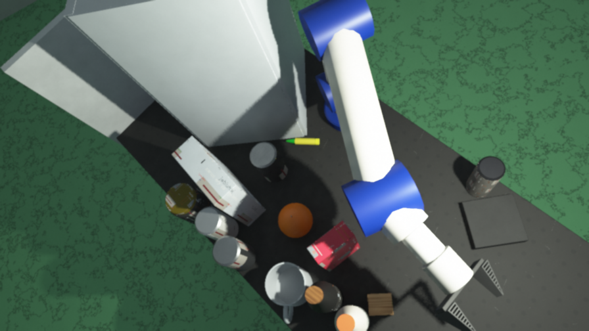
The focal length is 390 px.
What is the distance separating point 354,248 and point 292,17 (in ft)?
1.935

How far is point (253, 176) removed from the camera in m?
1.050

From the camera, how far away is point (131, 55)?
0.717 meters

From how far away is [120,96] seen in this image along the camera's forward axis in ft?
3.646

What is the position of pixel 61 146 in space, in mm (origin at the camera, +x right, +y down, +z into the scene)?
(-1419, -118, 2402)

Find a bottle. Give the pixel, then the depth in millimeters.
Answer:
[324,297], 717 millimeters

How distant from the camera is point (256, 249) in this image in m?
0.980

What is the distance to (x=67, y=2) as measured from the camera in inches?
24.95

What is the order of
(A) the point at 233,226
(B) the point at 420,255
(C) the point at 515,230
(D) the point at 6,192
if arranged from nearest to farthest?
(B) the point at 420,255
(C) the point at 515,230
(A) the point at 233,226
(D) the point at 6,192

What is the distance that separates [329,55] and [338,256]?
0.419m

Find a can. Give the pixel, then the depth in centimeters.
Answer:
(215, 223), 89.5 centimeters

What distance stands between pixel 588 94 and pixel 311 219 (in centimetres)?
165.8

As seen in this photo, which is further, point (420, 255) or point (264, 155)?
point (264, 155)

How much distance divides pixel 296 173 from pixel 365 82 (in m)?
0.418

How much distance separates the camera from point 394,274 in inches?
35.07

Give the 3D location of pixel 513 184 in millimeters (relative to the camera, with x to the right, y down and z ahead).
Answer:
(979, 87, 1761)

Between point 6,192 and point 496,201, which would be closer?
point 496,201

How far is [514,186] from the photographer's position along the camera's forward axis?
69.21 inches

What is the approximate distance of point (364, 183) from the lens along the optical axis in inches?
25.09
